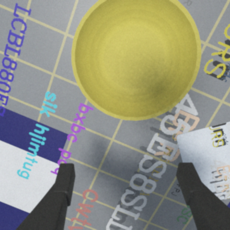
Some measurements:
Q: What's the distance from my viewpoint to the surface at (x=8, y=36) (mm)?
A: ~192 mm
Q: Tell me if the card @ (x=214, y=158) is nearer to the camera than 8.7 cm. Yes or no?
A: no
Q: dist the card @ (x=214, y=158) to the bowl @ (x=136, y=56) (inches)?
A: ~5.1 in
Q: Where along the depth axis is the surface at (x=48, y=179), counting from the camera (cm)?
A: ~23.5 cm
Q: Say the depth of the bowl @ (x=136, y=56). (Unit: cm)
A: ~18.7 cm
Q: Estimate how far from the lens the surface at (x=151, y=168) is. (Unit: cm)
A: ~22.3 cm
